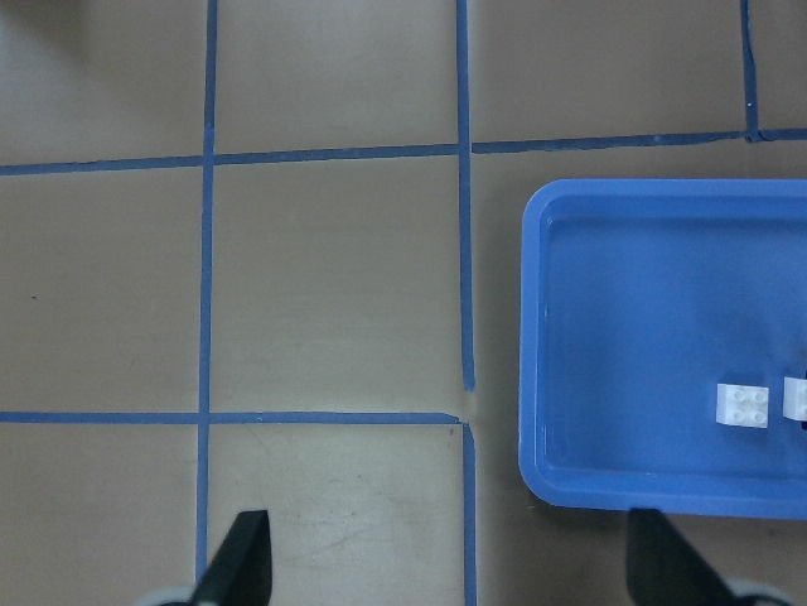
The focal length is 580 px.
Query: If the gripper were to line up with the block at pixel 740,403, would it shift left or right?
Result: Right.
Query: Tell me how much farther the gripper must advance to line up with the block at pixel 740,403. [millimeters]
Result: 299 mm.
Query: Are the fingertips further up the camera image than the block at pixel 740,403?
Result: No.
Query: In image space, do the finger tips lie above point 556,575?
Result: Yes.
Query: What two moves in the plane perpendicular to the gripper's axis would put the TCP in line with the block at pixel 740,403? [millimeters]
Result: 253 mm right / 53 mm down.
